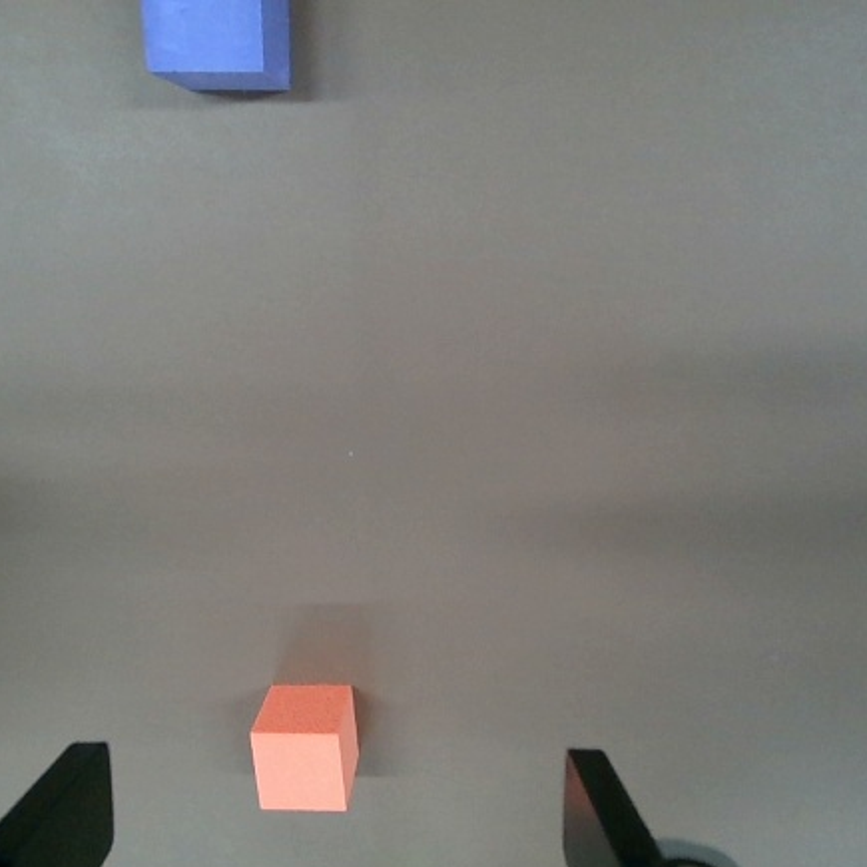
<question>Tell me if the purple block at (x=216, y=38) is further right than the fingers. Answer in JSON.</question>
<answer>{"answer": false}</answer>
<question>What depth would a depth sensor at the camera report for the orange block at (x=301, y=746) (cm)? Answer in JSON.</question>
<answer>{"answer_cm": 51.2}</answer>
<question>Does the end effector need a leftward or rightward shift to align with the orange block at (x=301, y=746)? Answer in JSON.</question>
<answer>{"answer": "left"}</answer>
